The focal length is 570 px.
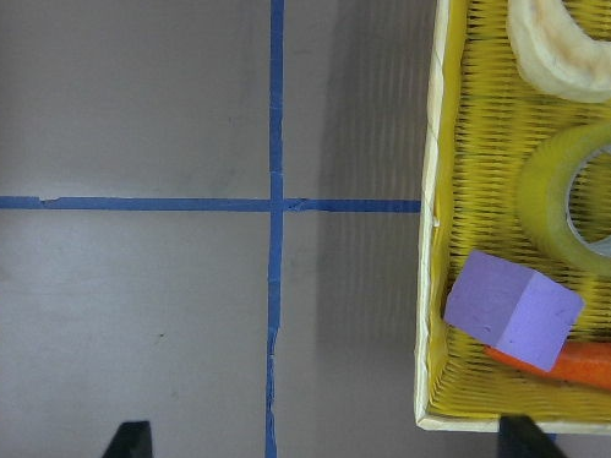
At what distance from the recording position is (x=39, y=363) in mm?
465

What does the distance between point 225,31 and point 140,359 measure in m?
0.274

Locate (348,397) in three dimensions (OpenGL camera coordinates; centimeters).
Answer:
(3.6, -14.2, -48.1)

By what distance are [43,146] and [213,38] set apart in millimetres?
159

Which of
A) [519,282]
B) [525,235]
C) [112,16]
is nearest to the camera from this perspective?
[519,282]

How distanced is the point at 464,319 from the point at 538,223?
8.9 cm

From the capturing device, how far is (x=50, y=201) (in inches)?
17.55

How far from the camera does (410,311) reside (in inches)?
18.63

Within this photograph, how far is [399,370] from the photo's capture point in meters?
0.480

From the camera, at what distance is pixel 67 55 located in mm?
430

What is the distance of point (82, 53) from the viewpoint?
1.412 feet

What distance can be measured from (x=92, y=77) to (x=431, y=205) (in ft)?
0.898

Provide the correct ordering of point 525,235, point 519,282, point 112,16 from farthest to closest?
point 525,235 > point 112,16 > point 519,282

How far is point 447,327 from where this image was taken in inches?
17.96

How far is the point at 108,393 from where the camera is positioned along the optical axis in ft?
1.545

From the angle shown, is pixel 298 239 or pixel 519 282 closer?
pixel 519 282

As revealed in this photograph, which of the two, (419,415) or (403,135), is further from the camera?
(403,135)

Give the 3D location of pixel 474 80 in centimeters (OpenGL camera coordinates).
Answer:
(13.0, 11.5, -44.4)

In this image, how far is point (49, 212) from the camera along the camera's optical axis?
0.447m

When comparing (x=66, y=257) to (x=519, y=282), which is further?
(x=66, y=257)

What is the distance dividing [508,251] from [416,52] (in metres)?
0.173

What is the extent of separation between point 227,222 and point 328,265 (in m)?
0.089

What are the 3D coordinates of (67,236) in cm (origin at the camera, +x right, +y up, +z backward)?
(-19.2, -0.6, -45.0)
